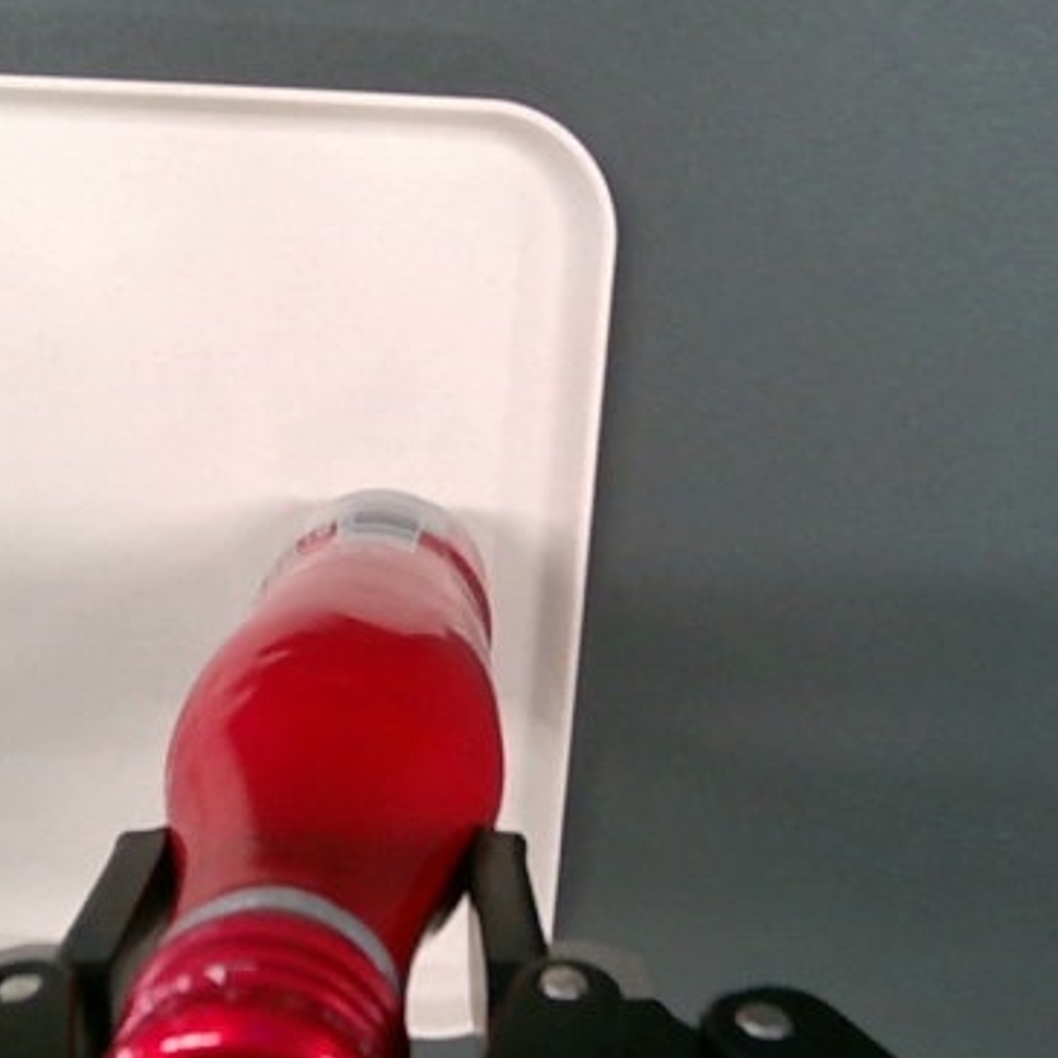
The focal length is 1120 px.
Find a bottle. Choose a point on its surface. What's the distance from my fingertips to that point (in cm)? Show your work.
Where the fingertips would meet: at (306, 892), depth: about 15.5 cm
Bottle: at (335, 780), depth: about 14.2 cm
Forward = object depth - fingertip depth = 14.2 - 15.5 = -1.3 cm
Right of the fingertips: about 0.5 cm
Down from the fingertips: about -1.9 cm
Total distance = sqrt(forward^2 + right^2 + down^2) = sqrt((-1.3)^2 + 0.5^2 + (-1.9)^2) = 2.4 cm
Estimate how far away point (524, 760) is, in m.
0.330
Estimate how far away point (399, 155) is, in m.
0.301
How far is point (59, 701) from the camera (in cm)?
33.2
